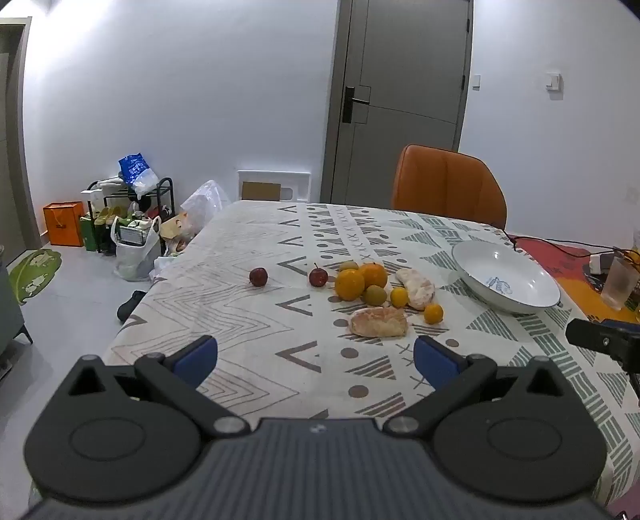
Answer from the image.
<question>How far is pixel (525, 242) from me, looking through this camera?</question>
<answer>Around 67.2 centimeters.</answer>
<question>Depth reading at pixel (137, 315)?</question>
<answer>Pixel (137, 315) sits about 29.9 centimeters away.</answer>
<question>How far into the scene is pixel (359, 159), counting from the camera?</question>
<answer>177.9 centimeters from the camera.</answer>
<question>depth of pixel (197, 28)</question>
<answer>Somewhere near 128.7 centimeters.</answer>
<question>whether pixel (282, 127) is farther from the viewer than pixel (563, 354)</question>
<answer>Yes.</answer>
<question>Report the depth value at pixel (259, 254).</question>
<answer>Looks like 44.5 centimeters.</answer>
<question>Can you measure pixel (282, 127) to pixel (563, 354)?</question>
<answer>About 177.2 centimeters apart.</answer>
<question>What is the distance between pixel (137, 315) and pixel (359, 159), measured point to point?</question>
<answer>My estimate is 171.9 centimeters.</answer>
